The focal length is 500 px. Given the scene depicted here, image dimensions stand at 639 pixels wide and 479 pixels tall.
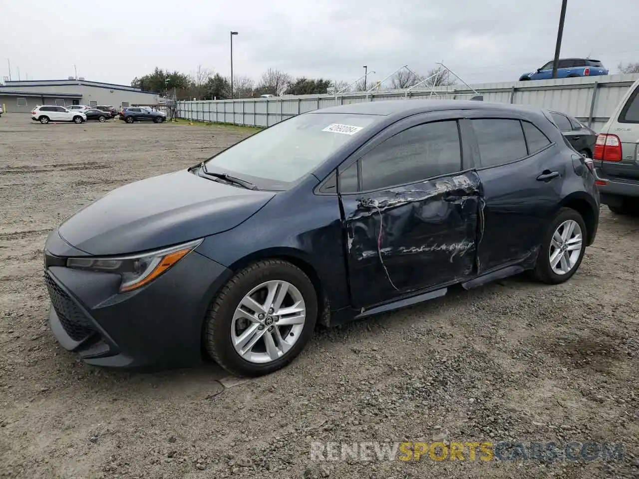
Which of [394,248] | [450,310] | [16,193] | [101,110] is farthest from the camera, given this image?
[101,110]

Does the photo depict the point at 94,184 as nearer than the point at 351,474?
No

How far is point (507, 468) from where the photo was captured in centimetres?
230

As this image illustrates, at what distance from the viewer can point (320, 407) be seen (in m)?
2.76

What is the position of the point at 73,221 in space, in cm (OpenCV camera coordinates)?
(-160, -12, 323)

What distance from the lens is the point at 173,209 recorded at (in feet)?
9.87

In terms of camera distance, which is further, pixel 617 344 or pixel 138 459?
pixel 617 344

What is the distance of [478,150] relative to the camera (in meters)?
3.91

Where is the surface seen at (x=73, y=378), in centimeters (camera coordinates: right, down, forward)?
(-149, 84, 301)

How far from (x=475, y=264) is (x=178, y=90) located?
80.7 meters

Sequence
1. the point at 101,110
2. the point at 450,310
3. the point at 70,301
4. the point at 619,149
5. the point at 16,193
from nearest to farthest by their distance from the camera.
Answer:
1. the point at 70,301
2. the point at 450,310
3. the point at 619,149
4. the point at 16,193
5. the point at 101,110

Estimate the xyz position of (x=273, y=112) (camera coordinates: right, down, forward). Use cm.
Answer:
(-313, -862, 3369)

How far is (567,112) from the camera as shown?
15414 millimetres

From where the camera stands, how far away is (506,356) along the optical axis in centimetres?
332

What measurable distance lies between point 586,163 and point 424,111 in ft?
6.39

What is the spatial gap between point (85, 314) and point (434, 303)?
2.70m

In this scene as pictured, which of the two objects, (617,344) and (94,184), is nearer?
(617,344)

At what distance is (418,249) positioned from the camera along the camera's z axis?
349 cm

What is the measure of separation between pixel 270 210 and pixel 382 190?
0.83m

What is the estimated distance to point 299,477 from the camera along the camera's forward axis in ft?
7.36

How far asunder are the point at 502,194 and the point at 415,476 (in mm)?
2417

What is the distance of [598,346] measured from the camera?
348 centimetres

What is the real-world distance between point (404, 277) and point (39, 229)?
510cm
